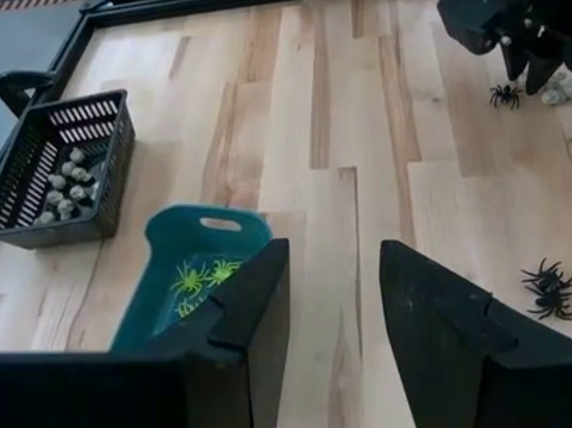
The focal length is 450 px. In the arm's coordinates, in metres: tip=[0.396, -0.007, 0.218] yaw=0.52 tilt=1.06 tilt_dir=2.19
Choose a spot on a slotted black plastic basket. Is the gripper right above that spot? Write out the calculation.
Slotted black plastic basket: at (87, 125)
Spot straight below the gripper: below the image
Offset right in the image ≈ -0.263 m
Offset up in the image ≈ 0.295 m
Image right, in the arm's axes = (cos(yaw), sin(yaw)) = (cos(0.52), sin(0.52)) = (0.868, 0.497)
Image up, in the arm's axes = (-sin(yaw), cos(yaw)) = (-0.497, 0.868)
Move = offset right · image right + offset up · image up = -0.263 · (0.868, 0.497) + 0.295 · (-0.497, 0.868) = (-0.375, 0.125) m
Goal = tip + move = (0.396, -0.007) + (-0.375, 0.125) = (0.021, 0.118) m
Length of the move = √((-0.375)² + 0.125²) = 0.395 m
Lined up (within 0.02 m)? 0.395 ≥ 0.02, so no
